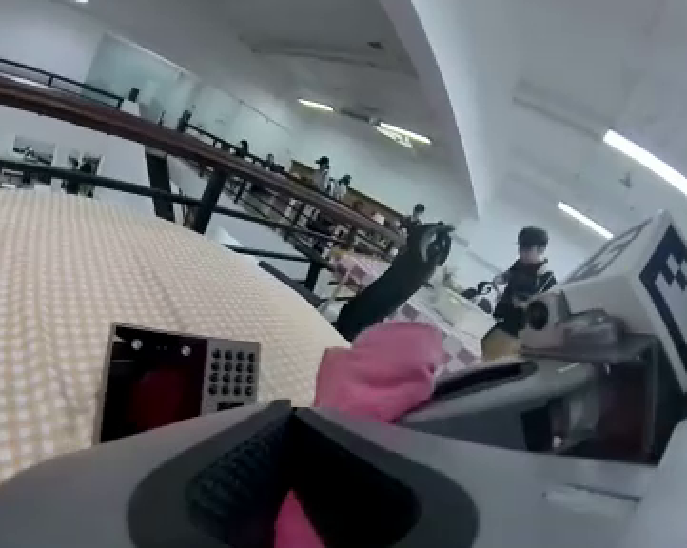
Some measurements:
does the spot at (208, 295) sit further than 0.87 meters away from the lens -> No.
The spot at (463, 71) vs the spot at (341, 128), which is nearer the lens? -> The spot at (463, 71).
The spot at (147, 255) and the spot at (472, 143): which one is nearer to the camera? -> The spot at (147, 255).
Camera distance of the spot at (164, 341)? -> 0.249 meters.
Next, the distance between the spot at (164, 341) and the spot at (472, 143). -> 3.994 meters.
